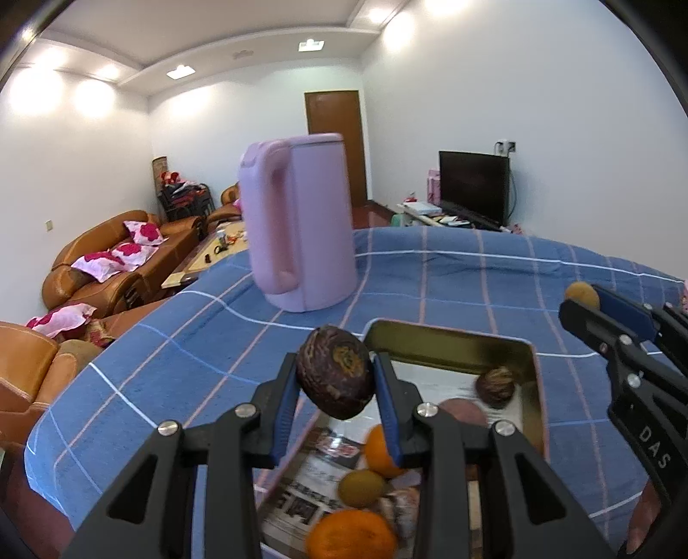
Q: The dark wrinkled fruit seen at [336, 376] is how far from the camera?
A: 3.9 in
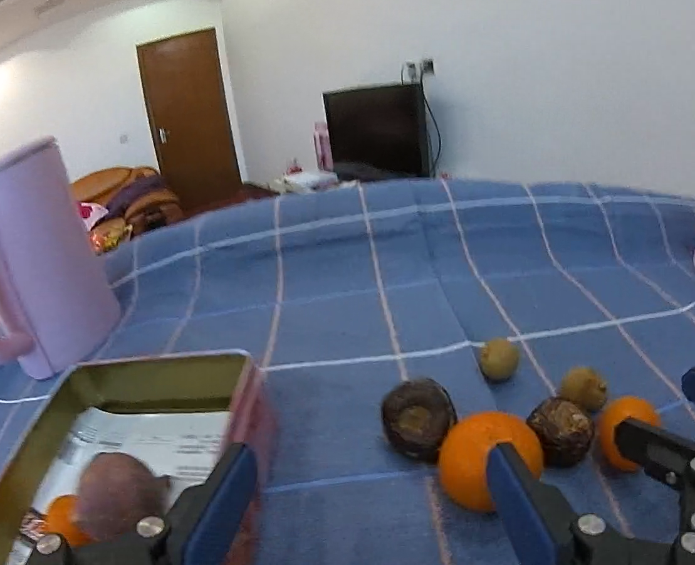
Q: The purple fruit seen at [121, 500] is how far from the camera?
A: 4.8 in
